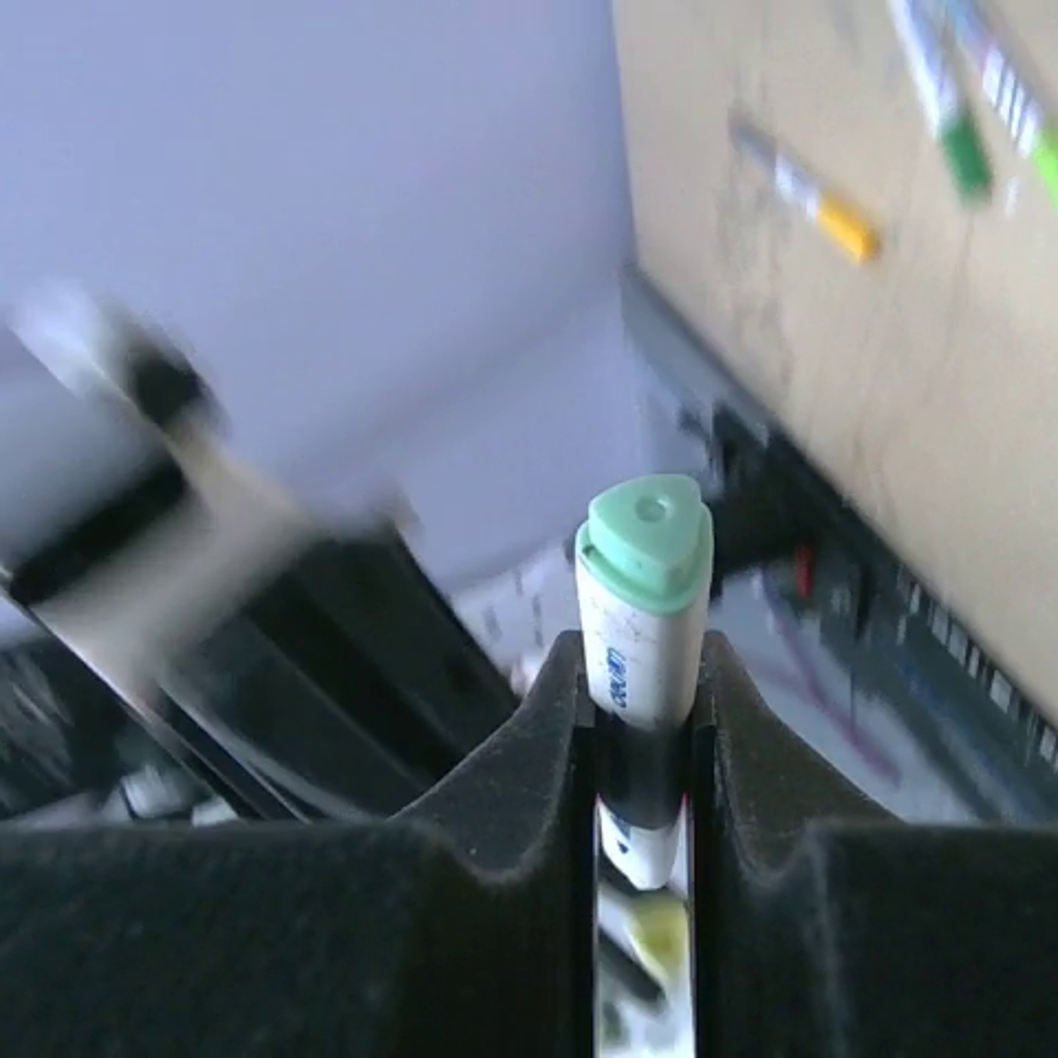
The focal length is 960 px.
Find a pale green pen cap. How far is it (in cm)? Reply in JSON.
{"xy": [642, 541], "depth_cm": 9.0}
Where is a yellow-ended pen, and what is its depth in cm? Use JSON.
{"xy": [805, 192], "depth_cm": 48.3}
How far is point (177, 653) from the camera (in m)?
0.197
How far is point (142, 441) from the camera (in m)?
0.196
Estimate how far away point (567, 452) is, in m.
0.925
